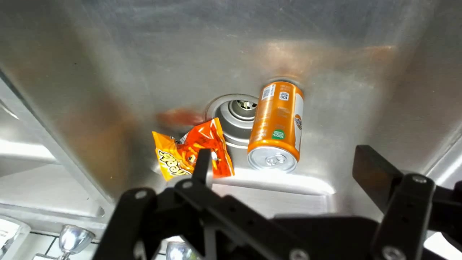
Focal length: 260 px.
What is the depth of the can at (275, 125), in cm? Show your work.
Actual span ~ 10.9 cm
Endpoints: (272, 169), (280, 80)
Span in the image = sqrt((280 - 272)**2 + (169 - 80)**2) = 89 px
Distance from the camera = focal length * actual span / span in the image = 260 * 10.9 / 89 = 31.8 cm
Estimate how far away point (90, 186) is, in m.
0.35
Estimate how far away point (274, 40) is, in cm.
29.1
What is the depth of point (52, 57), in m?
0.26
